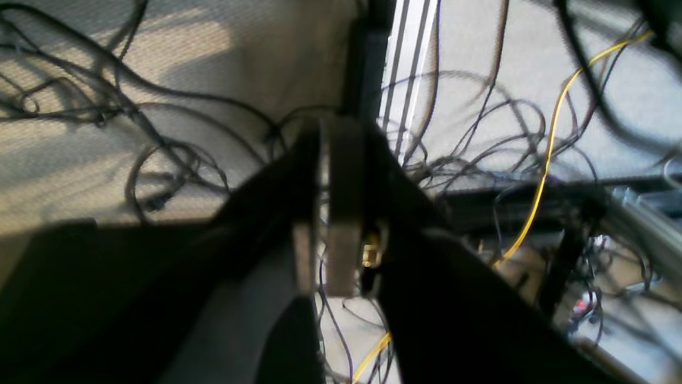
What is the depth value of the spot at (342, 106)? roughly 27.1 in
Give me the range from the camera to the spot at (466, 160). roughly 32.4 in
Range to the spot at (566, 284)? roughly 40.5 in
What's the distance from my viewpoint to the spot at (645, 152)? roughly 36.6 in
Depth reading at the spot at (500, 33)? roughly 27.3 in
